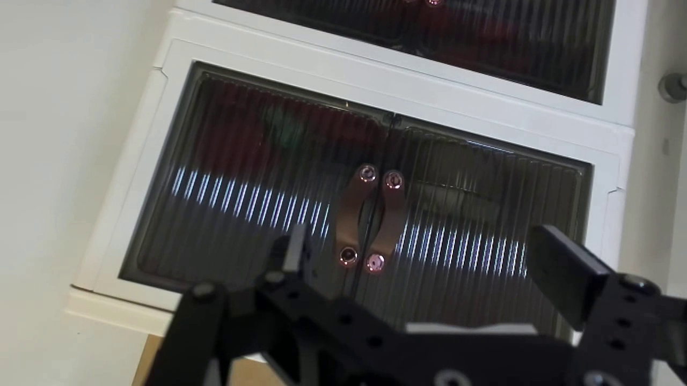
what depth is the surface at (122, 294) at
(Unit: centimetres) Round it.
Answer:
Maybe 33 cm.
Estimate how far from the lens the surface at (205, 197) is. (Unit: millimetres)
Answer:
I'd say 352 mm.
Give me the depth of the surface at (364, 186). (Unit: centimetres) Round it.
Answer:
About 35 cm.
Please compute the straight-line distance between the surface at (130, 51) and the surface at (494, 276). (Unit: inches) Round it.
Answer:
Roughly 25 in in a straight line.
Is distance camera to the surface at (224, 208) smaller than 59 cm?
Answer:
Yes.
